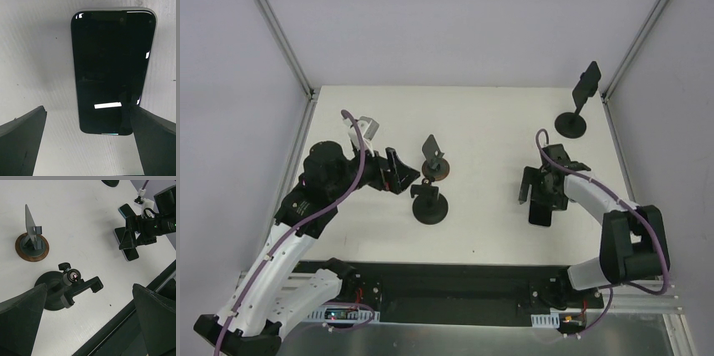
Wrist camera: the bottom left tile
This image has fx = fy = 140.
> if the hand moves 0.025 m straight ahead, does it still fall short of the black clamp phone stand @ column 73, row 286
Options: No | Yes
Yes
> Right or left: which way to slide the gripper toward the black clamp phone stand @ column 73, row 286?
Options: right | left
left
